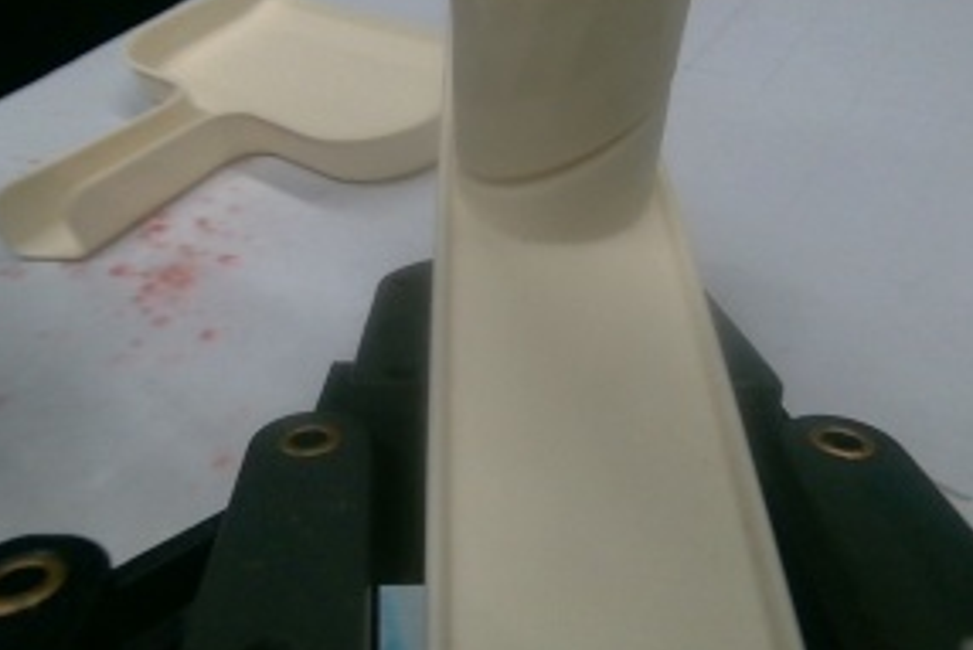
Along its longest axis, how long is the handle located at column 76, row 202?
Approx. 8.3 cm.
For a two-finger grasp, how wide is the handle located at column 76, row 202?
Approx. 3.0 cm.
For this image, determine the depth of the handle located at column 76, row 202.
Approx. 23.3 cm.
